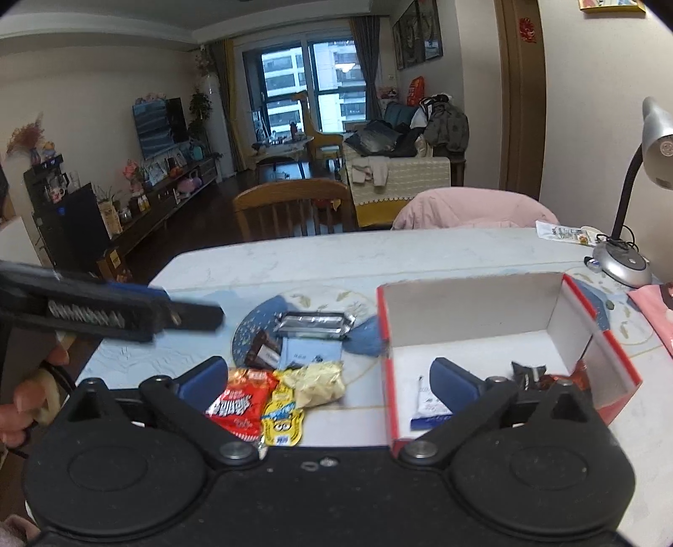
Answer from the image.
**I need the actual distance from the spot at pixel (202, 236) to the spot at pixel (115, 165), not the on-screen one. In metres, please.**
About 1.28 m.

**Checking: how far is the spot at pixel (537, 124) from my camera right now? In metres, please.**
About 1.73 m.

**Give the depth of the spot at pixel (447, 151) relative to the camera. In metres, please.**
About 1.93 m.

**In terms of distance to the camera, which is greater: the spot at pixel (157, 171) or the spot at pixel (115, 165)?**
The spot at pixel (157, 171).

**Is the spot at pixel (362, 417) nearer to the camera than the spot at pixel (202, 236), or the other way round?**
The spot at pixel (362, 417).

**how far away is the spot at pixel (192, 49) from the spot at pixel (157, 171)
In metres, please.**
About 2.31 m.

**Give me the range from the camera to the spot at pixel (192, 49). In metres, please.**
About 3.48 m.

